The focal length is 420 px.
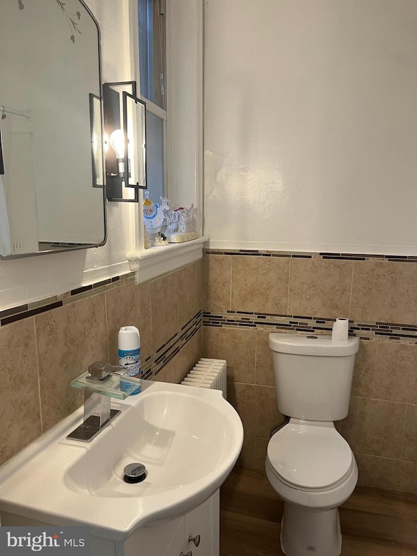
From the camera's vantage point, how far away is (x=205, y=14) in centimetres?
200

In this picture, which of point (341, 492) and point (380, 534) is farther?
point (380, 534)

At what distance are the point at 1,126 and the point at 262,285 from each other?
5.01 ft

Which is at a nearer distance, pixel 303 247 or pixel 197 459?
pixel 197 459

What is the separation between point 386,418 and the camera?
2.10 metres

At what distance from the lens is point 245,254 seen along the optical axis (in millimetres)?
2131

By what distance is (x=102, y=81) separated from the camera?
1.18 m

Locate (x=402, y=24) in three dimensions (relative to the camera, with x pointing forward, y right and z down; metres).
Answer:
(1.81, 0.85, -1.11)

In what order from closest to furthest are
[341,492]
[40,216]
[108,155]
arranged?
[40,216] → [108,155] → [341,492]

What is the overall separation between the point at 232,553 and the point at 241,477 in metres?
0.49

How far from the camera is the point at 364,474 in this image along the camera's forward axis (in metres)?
2.18

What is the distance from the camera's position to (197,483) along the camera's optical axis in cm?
84

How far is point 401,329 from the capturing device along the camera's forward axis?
201 cm

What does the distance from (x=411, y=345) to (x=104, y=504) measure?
1.70 metres

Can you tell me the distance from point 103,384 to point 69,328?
0.17 metres

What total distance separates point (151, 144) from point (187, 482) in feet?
5.09

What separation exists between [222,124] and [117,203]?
0.99 m

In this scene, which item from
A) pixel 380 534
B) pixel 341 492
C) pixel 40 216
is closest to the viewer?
pixel 40 216

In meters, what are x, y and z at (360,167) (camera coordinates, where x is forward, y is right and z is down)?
(1.93, 0.71, -0.51)

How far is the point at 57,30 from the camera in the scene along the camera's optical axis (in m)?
0.98

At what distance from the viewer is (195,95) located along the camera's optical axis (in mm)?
1976

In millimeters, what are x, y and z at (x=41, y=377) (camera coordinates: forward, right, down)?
(953, -383, 227)

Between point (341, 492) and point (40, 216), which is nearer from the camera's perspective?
point (40, 216)
